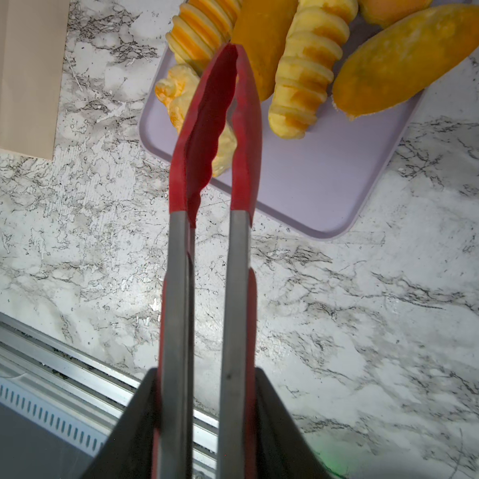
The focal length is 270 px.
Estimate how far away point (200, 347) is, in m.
0.34
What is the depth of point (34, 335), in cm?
40.0
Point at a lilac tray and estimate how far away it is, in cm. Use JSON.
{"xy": [319, 173], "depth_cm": 28.9}
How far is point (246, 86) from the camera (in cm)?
11.4
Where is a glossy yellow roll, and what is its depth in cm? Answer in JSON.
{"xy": [421, 47], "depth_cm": 21.6}
